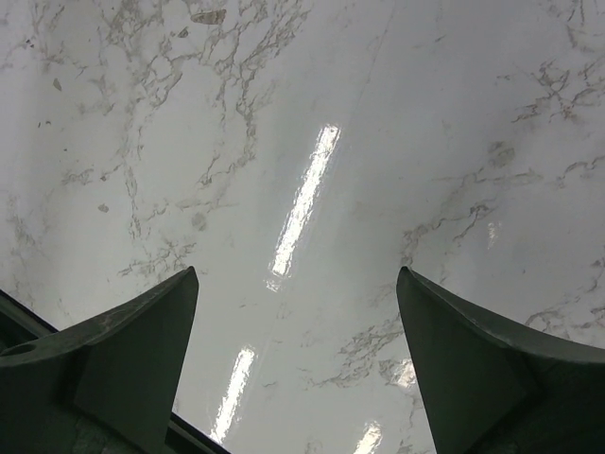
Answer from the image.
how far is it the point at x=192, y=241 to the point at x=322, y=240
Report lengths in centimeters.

Around 10.0 cm, point to point.

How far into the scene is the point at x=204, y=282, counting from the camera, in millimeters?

I'd say 273 mm.

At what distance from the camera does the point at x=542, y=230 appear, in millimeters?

Roughly 189 mm.

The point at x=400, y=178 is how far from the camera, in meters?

That's 0.210 m.

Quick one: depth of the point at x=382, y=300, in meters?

It's 0.226 m away.

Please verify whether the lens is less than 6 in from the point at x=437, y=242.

no

